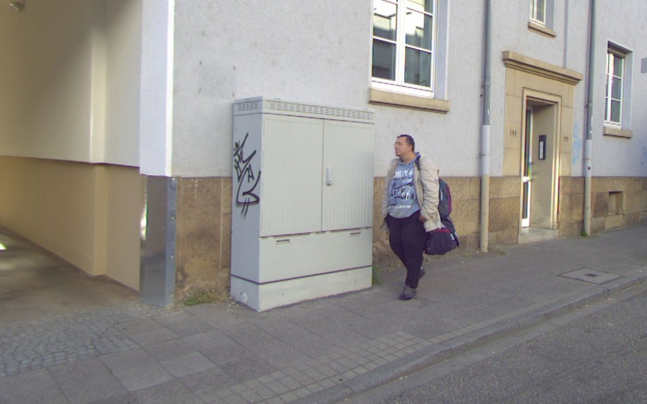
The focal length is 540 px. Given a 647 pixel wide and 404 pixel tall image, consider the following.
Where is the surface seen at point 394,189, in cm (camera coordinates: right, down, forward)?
(72, -12, 536)

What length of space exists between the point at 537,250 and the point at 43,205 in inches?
282

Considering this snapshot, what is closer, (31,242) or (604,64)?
(31,242)

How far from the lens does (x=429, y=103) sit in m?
6.87

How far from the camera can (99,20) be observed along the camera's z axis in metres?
5.89

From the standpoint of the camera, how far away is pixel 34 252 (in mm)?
7283

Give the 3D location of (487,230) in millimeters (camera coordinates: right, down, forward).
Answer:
(2424, 412, 7764)

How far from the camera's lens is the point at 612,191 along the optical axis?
37.0 feet

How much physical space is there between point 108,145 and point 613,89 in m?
10.2

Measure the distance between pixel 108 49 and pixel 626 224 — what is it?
35.2ft

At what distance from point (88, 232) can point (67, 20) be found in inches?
96.7

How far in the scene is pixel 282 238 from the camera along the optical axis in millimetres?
4961

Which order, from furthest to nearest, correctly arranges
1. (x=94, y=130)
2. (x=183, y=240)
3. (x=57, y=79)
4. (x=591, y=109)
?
(x=591, y=109) → (x=57, y=79) → (x=94, y=130) → (x=183, y=240)

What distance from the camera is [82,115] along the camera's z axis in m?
6.18

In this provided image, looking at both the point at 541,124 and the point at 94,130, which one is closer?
the point at 94,130

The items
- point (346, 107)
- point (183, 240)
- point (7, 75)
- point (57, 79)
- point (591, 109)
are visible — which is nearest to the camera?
point (183, 240)

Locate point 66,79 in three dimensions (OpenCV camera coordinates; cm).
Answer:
(-307, -142, 662)

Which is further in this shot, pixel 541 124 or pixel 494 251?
pixel 541 124

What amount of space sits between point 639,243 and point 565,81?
9.80 ft

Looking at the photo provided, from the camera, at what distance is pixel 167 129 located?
479cm

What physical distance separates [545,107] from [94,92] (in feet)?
24.2

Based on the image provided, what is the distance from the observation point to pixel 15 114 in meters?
8.74

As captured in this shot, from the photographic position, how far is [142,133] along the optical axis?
4993 millimetres
